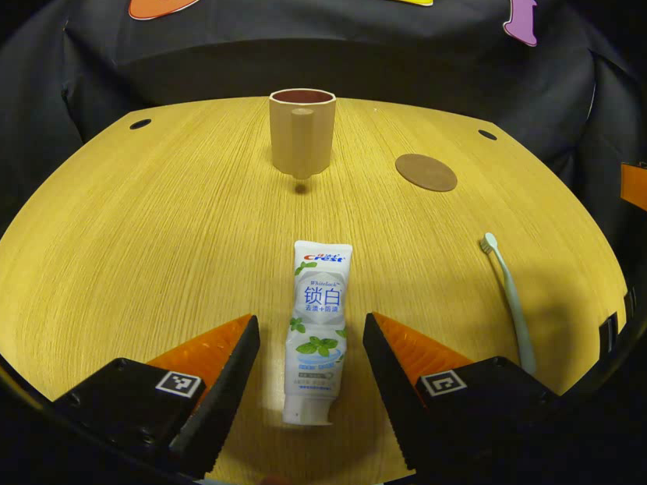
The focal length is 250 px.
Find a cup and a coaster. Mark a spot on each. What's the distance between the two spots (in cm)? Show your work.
Cup: pixel (302, 131), depth ≈ 22.5 cm
Coaster: pixel (425, 172), depth ≈ 31.0 cm
Difference across the image ≈ 16.4 cm
Depth difference = 31.0 - 22.5 = 8.5 cm
Straight-line distance = sqrt(difference across the image^2 + depth difference^2) = sqrt(16.4^2 + 8.5^2) = 18.5 cm
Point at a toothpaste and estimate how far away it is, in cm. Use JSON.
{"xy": [317, 331], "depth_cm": 13.6}
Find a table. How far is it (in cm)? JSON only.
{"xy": [146, 246], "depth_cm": 20.0}
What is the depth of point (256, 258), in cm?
20.3
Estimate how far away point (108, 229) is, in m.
0.21
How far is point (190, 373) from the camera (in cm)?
7.6
